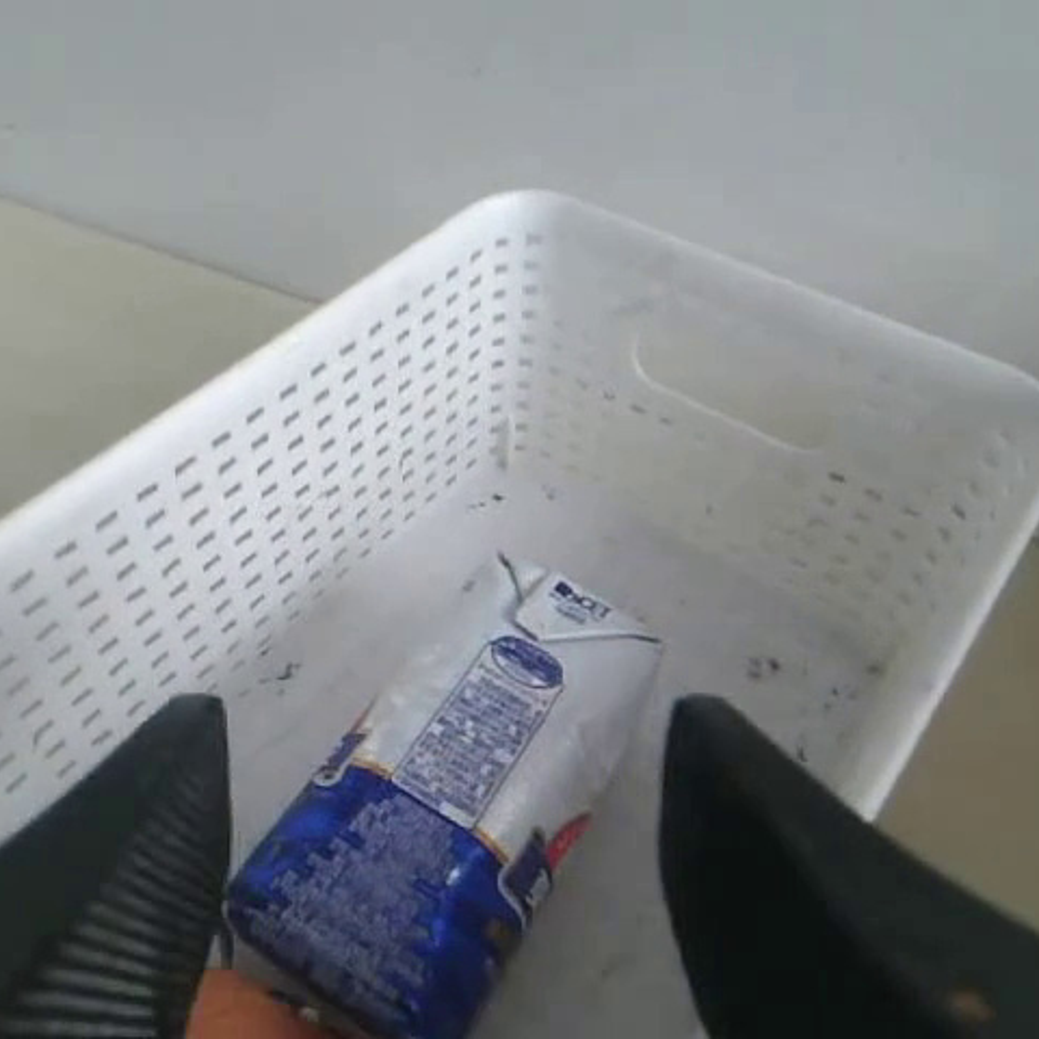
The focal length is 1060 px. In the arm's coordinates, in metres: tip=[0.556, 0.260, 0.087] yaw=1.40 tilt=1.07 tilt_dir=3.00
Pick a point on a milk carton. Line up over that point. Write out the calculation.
Milk carton: at (446, 814)
Going straight down, the gripper lands at: (463, 984)
Gap right in the picture ≈ -0.003 m
Gap up in the picture ≈ 0.027 m
Picture right, in the arm's axes = (cos(yaw), sin(yaw)) = (cos(1.40), sin(1.40)) = (0.170, 0.985)
Picture up, in the arm's axes = (-sin(yaw), cos(yaw)) = (-0.985, 0.170)
Move = gap right × picture right + gap up × picture up = -0.003 × (0.170, 0.985) + 0.027 × (-0.985, 0.170) = (-0.027, 0.002) m
Target = tip + move = (0.556, 0.260) + (-0.027, 0.002) = (0.529, 0.262) m
Distance to move = √((-0.027)² + 0.002²) = 0.027 m
Lined up before moving (within 0.02 m)? 0.027 ≥ 0.02, so no
